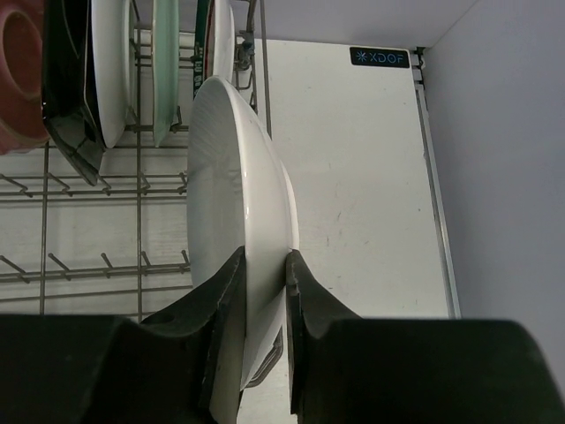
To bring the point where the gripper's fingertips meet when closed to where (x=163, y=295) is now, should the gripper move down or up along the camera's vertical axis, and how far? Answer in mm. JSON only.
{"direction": "down", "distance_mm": 88}

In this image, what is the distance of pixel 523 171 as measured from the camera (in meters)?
0.461

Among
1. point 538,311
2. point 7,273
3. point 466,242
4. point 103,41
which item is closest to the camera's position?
point 103,41

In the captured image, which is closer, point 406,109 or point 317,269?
point 317,269

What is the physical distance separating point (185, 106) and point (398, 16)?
35.7 cm

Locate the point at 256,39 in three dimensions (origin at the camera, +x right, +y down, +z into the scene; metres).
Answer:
(-0.042, -0.284, 0.549)

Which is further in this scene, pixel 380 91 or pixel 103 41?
pixel 380 91

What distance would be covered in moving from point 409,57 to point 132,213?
0.528 meters

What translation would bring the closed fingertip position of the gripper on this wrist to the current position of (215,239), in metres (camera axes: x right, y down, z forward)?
(-0.040, -0.001, 0.090)

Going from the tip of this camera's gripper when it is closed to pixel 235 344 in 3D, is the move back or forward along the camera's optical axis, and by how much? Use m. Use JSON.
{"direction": "back", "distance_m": 0.058}

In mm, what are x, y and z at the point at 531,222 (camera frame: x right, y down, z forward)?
(332, 6, 455)

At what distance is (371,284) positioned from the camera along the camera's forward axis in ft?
1.728

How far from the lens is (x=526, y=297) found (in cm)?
47.1

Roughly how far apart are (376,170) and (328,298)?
1.632ft

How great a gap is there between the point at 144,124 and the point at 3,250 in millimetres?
232

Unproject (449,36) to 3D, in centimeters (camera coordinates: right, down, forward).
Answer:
(27.9, -30.2, 57.3)

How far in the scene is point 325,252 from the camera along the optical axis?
1.705 feet

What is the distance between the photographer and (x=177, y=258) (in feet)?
1.536

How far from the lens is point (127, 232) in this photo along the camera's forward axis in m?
0.458

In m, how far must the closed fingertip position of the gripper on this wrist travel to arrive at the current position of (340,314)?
0.072

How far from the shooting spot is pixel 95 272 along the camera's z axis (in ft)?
1.454

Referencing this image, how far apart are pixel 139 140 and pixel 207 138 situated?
279 mm

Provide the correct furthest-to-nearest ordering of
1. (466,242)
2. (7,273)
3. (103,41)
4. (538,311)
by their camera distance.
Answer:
(466,242), (538,311), (7,273), (103,41)

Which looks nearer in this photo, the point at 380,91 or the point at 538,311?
the point at 538,311

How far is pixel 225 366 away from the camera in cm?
7.3

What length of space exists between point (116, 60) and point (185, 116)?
17.5cm

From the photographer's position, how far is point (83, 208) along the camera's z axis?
0.450 metres
